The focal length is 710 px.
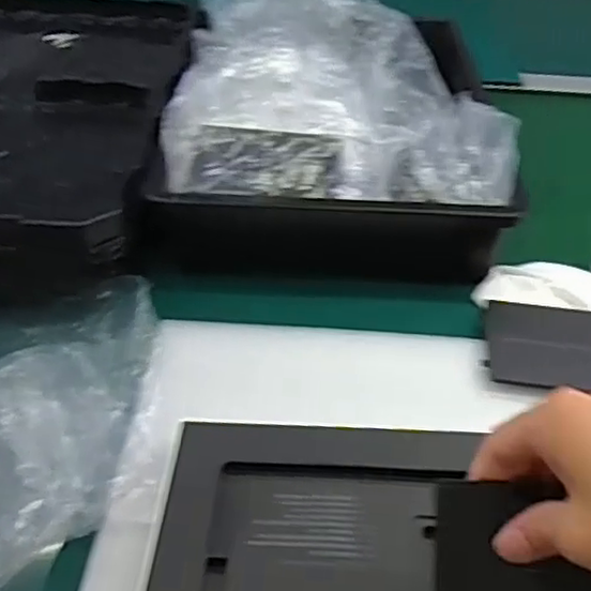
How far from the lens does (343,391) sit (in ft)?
1.55

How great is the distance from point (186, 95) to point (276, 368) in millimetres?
243

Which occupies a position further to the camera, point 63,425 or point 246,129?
point 246,129

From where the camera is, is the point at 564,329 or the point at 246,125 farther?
the point at 246,125

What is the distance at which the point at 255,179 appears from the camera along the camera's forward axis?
0.54 metres

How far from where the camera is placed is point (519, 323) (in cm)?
51.8

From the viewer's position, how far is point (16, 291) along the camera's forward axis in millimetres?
547

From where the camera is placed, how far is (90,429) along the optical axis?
0.44m

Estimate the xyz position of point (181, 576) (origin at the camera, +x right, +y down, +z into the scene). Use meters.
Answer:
(-0.057, 0.140, 0.363)

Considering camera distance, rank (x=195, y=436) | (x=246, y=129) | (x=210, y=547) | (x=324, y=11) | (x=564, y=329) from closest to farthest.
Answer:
(x=210, y=547)
(x=195, y=436)
(x=564, y=329)
(x=246, y=129)
(x=324, y=11)

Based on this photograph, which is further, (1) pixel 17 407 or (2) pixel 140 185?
(2) pixel 140 185

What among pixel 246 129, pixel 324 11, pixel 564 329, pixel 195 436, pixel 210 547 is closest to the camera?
pixel 210 547

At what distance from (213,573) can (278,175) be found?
294mm

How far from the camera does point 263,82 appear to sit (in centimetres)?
58.9

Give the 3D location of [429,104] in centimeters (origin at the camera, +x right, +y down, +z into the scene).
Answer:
(12.1, -17.2, 63.0)

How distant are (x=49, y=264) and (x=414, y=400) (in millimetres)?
297

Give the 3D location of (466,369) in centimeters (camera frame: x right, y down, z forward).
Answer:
(11.7, 5.1, 48.2)

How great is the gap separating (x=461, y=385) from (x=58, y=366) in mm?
263

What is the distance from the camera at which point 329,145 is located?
56.3 centimetres

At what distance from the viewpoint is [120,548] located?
376 millimetres

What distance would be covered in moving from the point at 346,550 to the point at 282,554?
34mm

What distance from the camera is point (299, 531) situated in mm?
378

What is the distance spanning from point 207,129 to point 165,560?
0.34 metres
